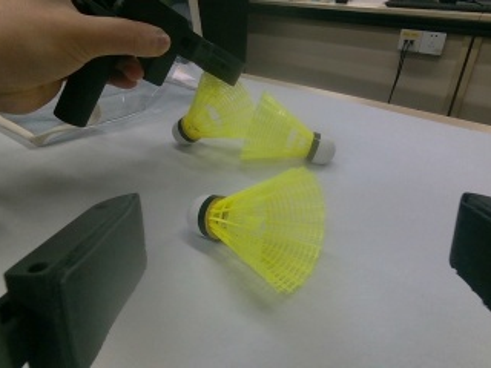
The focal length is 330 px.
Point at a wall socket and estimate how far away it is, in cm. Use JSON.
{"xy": [421, 40], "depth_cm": 133.6}
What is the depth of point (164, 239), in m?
0.210
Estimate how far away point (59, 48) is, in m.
0.201
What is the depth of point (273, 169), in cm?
29.4
